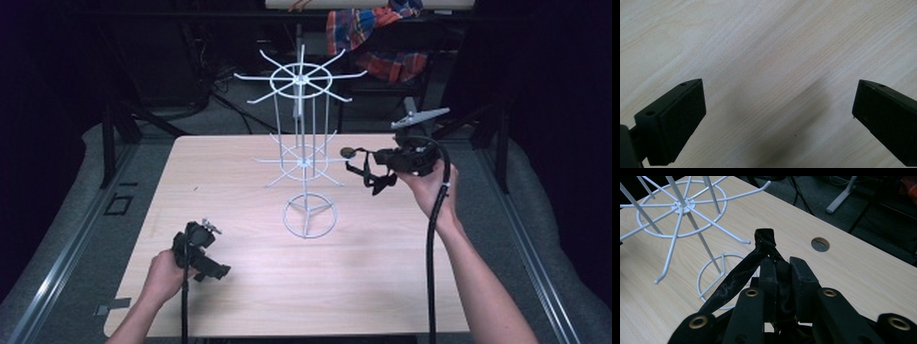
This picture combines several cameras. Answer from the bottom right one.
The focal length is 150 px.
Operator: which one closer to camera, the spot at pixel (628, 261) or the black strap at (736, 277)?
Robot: The black strap at (736, 277)
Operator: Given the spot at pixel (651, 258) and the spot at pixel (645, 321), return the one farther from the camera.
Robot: The spot at pixel (651, 258)
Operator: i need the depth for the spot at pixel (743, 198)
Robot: Approx. 49.6 centimeters
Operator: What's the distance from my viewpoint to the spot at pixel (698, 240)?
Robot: Approx. 41.0 centimeters
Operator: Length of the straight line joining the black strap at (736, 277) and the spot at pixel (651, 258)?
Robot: Approx. 37.0 centimeters
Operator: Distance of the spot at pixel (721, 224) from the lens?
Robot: Approx. 43.8 centimeters
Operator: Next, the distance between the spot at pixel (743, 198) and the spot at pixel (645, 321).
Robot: Approx. 41.1 centimeters
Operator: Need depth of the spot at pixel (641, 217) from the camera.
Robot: Approx. 45.5 centimeters
